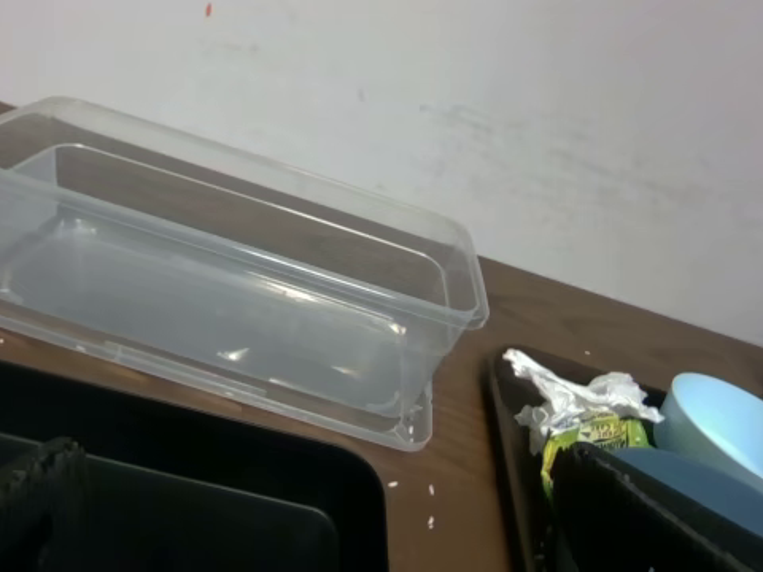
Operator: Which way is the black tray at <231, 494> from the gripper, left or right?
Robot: left
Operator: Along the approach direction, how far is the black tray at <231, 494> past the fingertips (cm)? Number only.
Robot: 12.0
